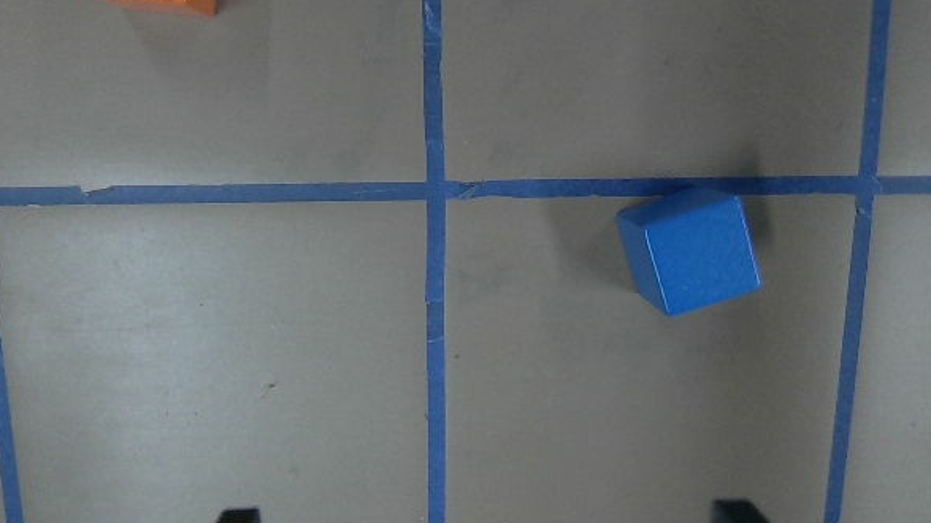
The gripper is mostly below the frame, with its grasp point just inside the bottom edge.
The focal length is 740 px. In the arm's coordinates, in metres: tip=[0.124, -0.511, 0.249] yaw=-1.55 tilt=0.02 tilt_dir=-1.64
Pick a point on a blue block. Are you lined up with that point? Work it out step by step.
Blue block: pixel (685, 240)
Where the gripper would land: (439, 308)
Error right in the image ~ 0.118 m
Error up in the image ~ 0.040 m
Image right, in the arm's axes = (cos(yaw), sin(yaw)) = (cos(-1.55), sin(-1.55)) = (0.021, -1.000)
Image up, in the arm's axes = (-sin(yaw), cos(yaw)) = (1.000, 0.021)
Move = error right * image right + error up * image up = 0.118 * (0.021, -1.000) + 0.040 * (1.000, 0.021) = (0.042, -0.117) m
Goal = tip + move = (0.124, -0.511) + (0.042, -0.117) = (0.166, -0.628) m
Distance to move = sqrt(0.042**2 + (-0.117)**2) = 0.124 m
Lined up (within 0.02 m)? 0.124 >= 0.02, so no
